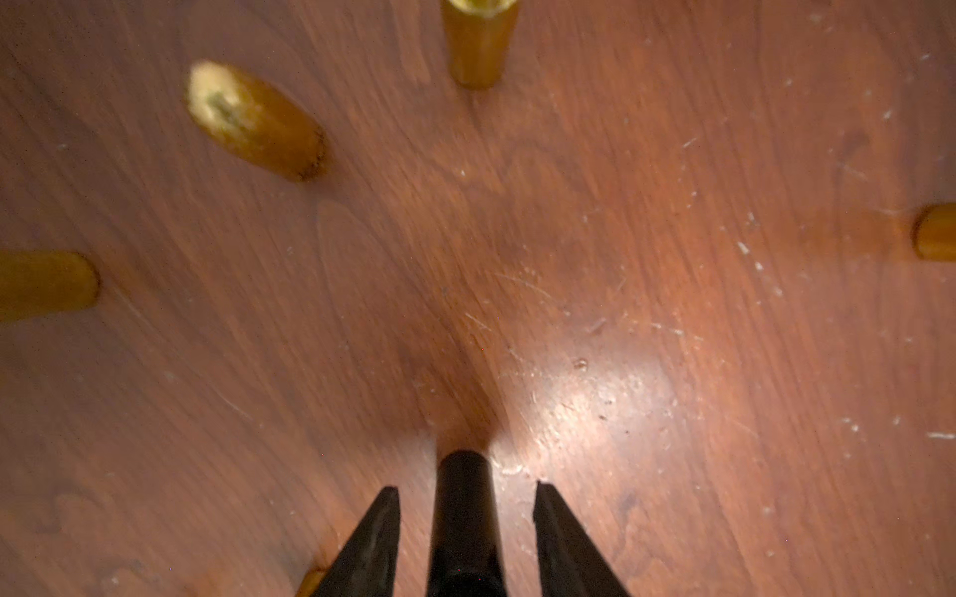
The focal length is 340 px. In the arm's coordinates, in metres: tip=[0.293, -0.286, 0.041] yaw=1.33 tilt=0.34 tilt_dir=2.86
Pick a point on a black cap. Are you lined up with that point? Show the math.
Black cap: pixel (462, 517)
Where the gripper would land: (470, 465)
Error right in the picture ≈ -0.002 m
Error up in the picture ≈ -0.006 m
Picture right, in the arm's axes = (cos(yaw), sin(yaw)) = (cos(1.33), sin(1.33)) = (0.238, 0.971)
Picture up, in the arm's axes = (-sin(yaw), cos(yaw)) = (-0.971, 0.238)
Move = error right × picture right + error up × picture up = -0.002 × (0.238, 0.971) + (-0.006) × (-0.971, 0.238) = (0.005, -0.003) m
Target = tip + move = (0.293, -0.286) + (0.005, -0.003) = (0.298, -0.289) m
Distance to move = √(0.005² + (-0.003)²) = 0.006 m
Lined up (within 0.02 m)? 0.006 < 0.02, so yes
